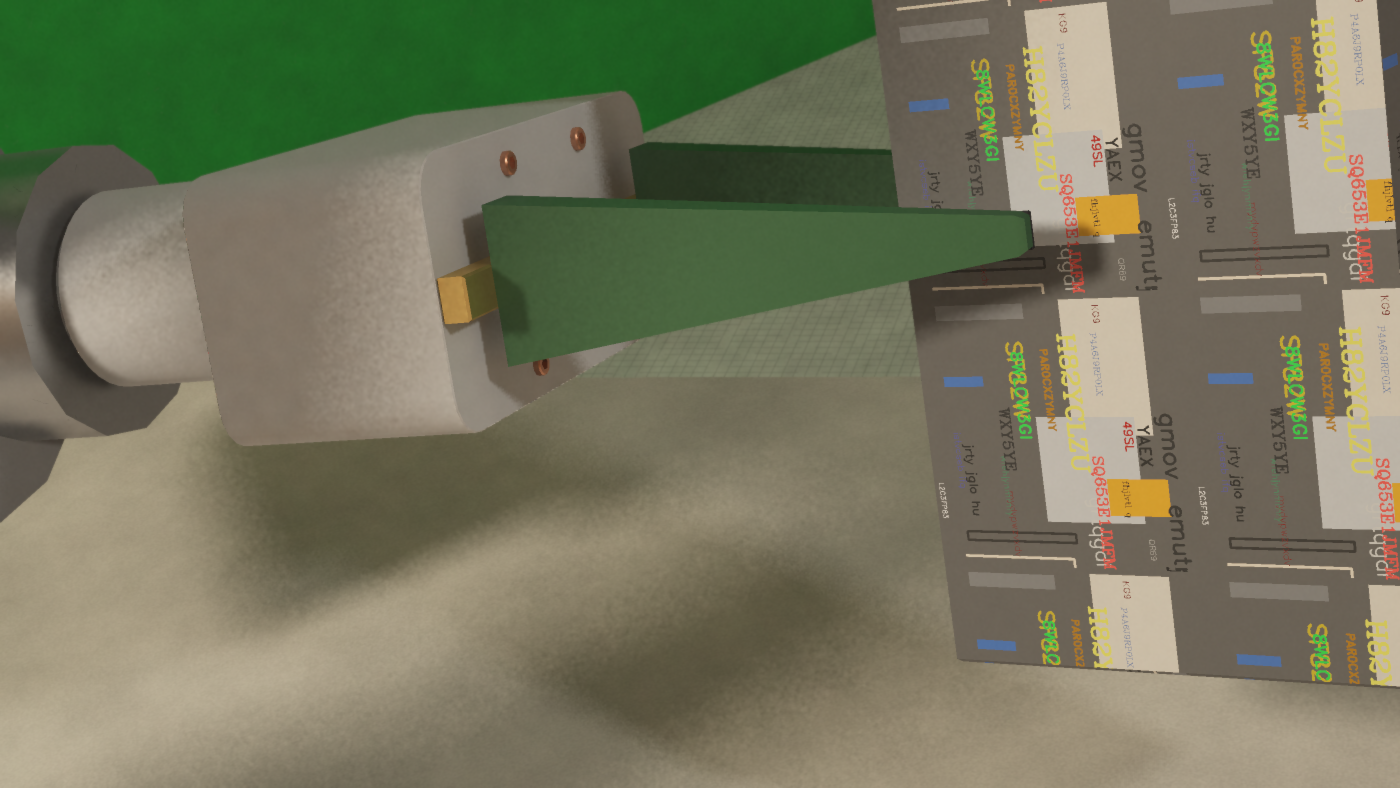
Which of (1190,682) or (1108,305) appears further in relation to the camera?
(1190,682)

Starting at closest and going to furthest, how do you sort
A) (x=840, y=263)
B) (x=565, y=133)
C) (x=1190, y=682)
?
(x=840, y=263) < (x=565, y=133) < (x=1190, y=682)

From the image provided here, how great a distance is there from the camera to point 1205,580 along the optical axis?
16.55 inches

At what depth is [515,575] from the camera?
60.4cm

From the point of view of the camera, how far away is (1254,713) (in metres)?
0.51

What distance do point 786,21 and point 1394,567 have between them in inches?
100.52

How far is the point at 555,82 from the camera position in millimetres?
2760

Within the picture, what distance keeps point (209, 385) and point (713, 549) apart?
0.677ft

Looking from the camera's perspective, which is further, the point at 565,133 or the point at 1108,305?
the point at 565,133

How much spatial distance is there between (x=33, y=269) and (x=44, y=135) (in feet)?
6.74

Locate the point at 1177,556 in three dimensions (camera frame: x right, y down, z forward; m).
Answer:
(0.088, 0.030, 0.422)

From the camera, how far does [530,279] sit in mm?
432

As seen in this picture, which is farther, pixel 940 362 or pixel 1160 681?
pixel 1160 681

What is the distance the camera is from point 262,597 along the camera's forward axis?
0.62 meters

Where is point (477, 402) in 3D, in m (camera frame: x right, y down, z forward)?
(-0.043, 0.002, 0.439)

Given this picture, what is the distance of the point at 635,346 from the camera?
2399 millimetres

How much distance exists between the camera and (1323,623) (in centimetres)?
41.0

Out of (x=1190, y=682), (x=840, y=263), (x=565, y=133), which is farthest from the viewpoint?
(x=1190, y=682)

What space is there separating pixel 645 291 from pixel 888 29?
6.7cm

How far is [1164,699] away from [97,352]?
0.25 m

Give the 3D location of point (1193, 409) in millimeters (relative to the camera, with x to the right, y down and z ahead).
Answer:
(89, 3, 413)

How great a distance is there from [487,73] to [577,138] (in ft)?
7.41

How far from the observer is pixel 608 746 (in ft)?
1.76
